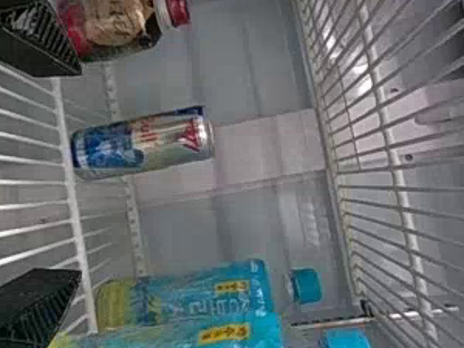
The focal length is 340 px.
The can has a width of 0.049m.
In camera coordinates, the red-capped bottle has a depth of 0.325m.
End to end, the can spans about 0.132m.
